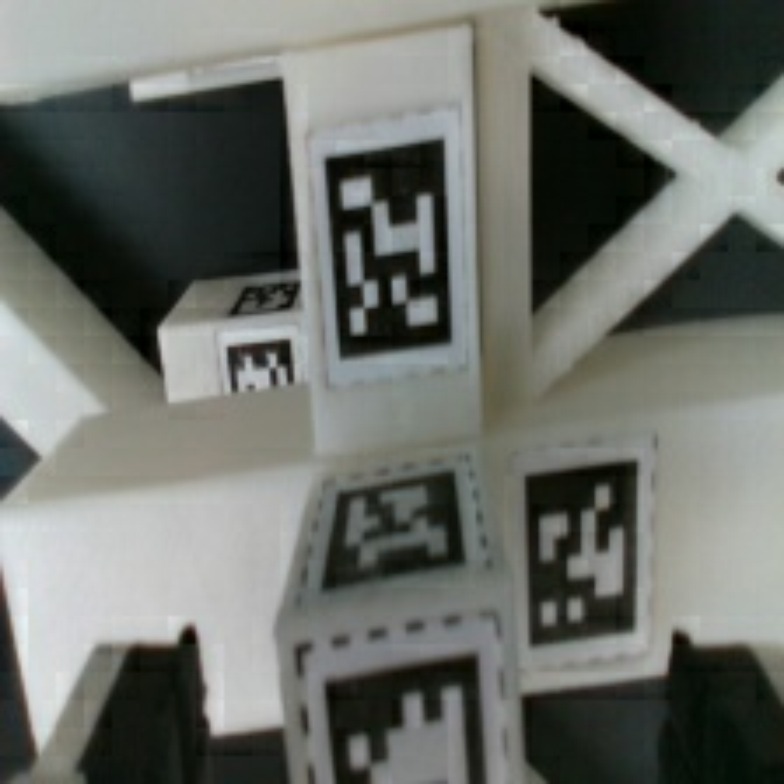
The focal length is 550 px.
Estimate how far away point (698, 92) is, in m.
0.18
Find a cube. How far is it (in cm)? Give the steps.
Pixel: (397, 628)
Edge pixels: (277, 633), (511, 615)
Size in the image = √((511 − 277)² + (633 − 615)²) = 235 px
Real size ≈ 3.0 cm
Depth = focal length × real size ÷ size in the image = 550 × 3.0 ÷ 235 = 7.0 cm
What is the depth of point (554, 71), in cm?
9.9
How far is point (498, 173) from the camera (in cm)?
10.1
